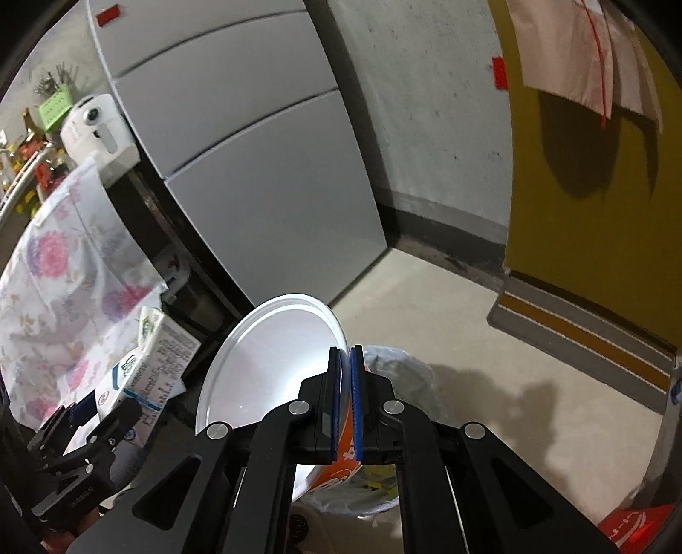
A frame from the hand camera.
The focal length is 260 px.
From the lens, the surface at (401, 96) is about 55.0 centimetres away.
From the viewpoint of this photo, the surface at (203, 111) is 38.1 centimetres away.
With the surface at (236, 174) set to zero depth, the surface at (238, 264) sits at 9.7 centimetres.
